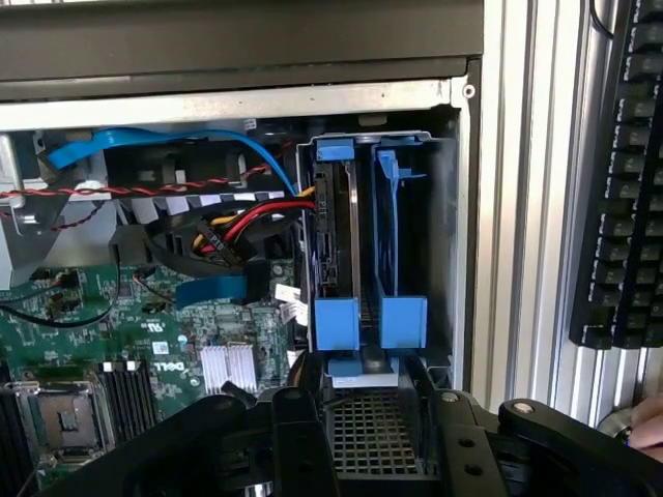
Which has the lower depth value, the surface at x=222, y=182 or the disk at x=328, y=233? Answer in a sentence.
The nearer to the camera, of the surface at x=222, y=182 and the disk at x=328, y=233, is the disk at x=328, y=233.
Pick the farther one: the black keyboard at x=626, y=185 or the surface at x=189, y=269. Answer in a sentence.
Checking the black keyboard at x=626, y=185 against the surface at x=189, y=269, the farther from the camera turns out to be the black keyboard at x=626, y=185.
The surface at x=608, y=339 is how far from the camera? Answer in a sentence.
The surface at x=608, y=339 has a depth from the camera of 33.6cm.
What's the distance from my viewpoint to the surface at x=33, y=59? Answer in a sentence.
The image puts the surface at x=33, y=59 at a depth of 16.0cm.
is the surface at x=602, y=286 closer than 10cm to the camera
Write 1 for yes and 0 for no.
0
